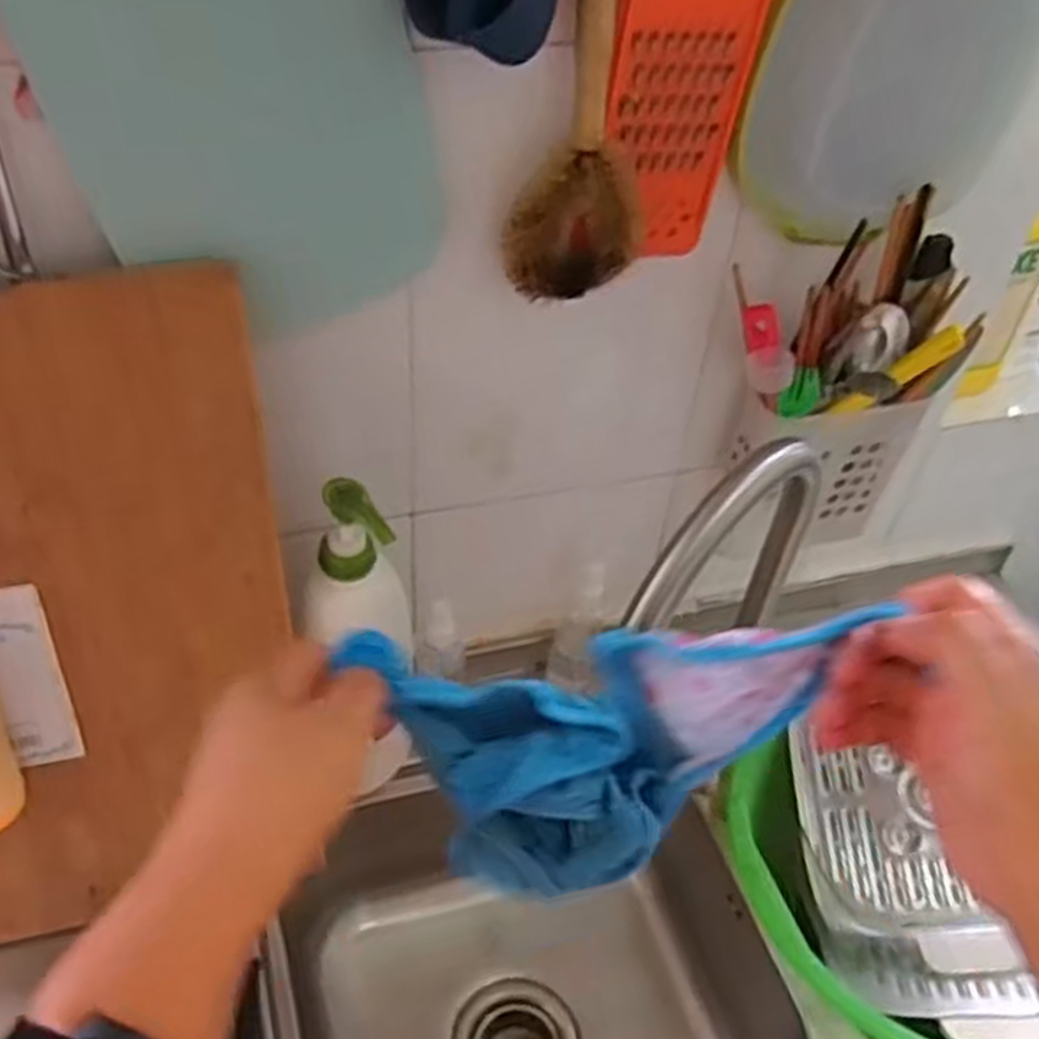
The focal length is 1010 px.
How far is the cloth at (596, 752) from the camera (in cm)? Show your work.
Edges: (336, 647), (900, 614)
True span ≈ 25.0 cm
Apparent span = √((900 − 336)² + (647 − 614)²) = 565 px
Distance from the camera = focal length × true span ÷ apparent span = 1010 × 25.0 ÷ 565 = 44.7 cm
